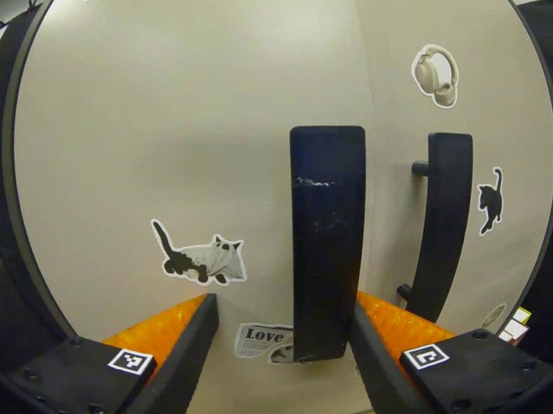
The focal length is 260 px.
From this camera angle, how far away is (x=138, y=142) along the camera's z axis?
0.461 ft

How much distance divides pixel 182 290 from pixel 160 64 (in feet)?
0.561

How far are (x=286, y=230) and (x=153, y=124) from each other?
0.111 m

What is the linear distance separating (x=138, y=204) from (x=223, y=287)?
0.274ft

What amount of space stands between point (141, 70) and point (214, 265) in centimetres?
15.3

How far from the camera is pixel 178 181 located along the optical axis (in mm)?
150

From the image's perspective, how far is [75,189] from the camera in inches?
5.65

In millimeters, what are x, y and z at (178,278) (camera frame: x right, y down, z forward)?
(-66, 56, 160)

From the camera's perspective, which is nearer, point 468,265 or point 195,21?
point 195,21

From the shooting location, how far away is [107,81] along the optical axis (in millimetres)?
126

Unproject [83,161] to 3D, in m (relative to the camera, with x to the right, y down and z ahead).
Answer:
(-0.134, -0.031, 0.139)

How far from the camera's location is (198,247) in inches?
6.19

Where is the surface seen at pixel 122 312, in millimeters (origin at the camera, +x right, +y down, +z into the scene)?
(-122, 101, 165)

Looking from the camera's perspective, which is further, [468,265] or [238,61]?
[468,265]

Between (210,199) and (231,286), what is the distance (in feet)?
0.222

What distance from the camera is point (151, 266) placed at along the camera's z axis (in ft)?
0.518

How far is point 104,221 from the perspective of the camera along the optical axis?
5.91 inches

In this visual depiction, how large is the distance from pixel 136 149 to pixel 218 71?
0.076 metres

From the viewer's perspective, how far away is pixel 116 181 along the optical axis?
0.145 m

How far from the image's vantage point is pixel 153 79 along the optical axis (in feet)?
0.424

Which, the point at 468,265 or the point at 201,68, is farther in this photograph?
the point at 468,265
